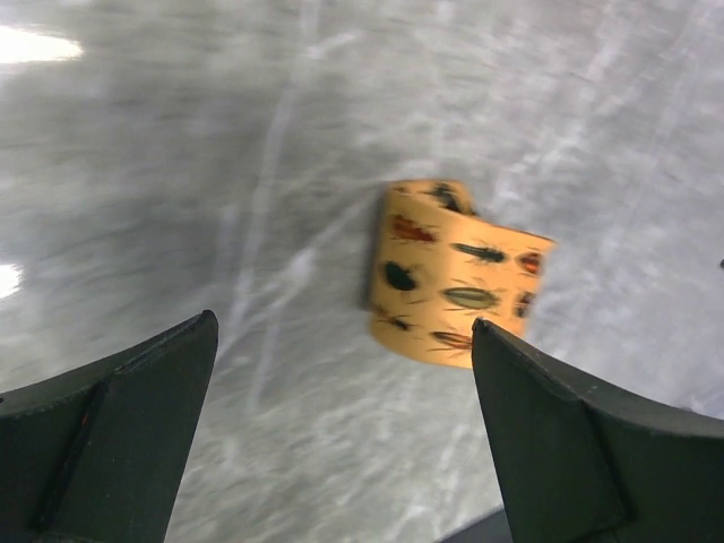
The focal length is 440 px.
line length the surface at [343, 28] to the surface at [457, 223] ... 9.8 centimeters.
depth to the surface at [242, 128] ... 18.4 centimeters.
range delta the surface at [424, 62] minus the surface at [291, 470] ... -4.2 centimeters.
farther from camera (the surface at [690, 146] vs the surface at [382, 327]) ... The surface at [690, 146].
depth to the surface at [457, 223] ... 18.7 centimeters.
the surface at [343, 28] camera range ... 19.1 centimeters.
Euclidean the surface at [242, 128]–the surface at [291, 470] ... 19.2 centimeters.
